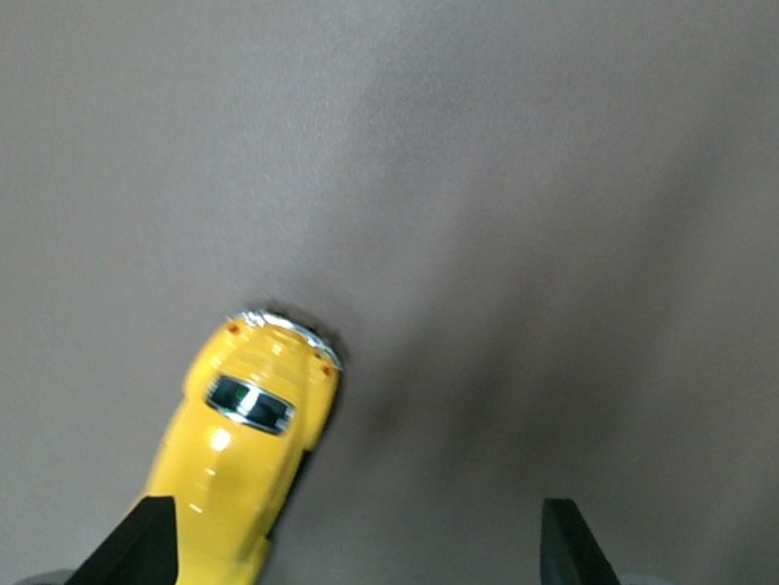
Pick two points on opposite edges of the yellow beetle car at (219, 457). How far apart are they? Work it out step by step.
Actual size: about 4.3 cm
Edge pixels: (166, 434), (290, 488)
Size in pixels = sqrt((290 - 166)^2 + (488 - 434)^2) = 135 px
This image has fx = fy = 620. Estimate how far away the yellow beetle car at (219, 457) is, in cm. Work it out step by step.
Distance from the camera = focal length * actual size / size in pixels = 620 * 4.3 / 135 = 19.7 cm
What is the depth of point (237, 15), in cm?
19.9
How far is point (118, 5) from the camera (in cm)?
19.8
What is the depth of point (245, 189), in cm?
20.6
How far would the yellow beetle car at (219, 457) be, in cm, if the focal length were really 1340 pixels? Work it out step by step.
Distance from the camera = focal length * actual size / size in pixels = 1340 * 4.3 / 135 = 42.7 cm
